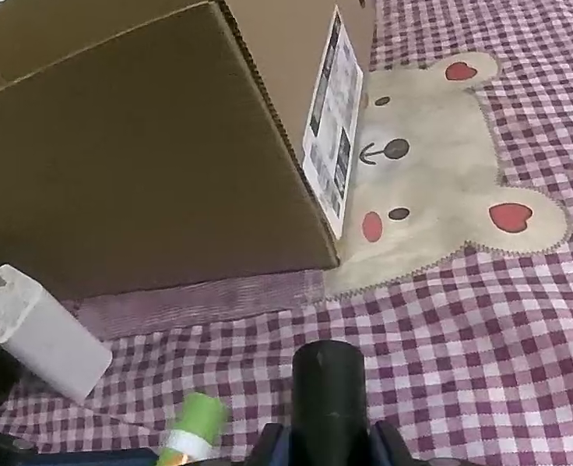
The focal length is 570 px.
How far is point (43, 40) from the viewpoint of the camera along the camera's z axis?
1.321 ft

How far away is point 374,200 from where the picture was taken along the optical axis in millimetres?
247

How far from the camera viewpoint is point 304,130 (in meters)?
0.203

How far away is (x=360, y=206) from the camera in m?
0.248

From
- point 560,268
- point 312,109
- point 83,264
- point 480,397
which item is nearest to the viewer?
point 480,397

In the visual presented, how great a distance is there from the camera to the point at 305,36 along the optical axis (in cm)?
21.9

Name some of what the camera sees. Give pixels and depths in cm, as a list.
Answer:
- tube (195, 429): 18.3 cm
- cream bear (444, 176): 24.2 cm
- white label (337, 121): 24.6 cm

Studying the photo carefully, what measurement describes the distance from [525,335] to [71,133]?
0.171 m

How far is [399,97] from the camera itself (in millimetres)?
296

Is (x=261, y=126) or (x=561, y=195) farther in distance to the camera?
(x=561, y=195)

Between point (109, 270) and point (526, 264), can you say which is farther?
point (109, 270)

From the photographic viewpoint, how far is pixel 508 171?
23.1 centimetres

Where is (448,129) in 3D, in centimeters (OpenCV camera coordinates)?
(7.7, -5.0, 26.3)

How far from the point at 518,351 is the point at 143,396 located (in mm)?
144

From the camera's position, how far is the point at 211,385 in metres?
0.207

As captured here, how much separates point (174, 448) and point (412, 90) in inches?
8.57

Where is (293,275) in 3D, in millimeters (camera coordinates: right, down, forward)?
(3, 17, 233)

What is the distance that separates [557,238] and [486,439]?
8.4cm
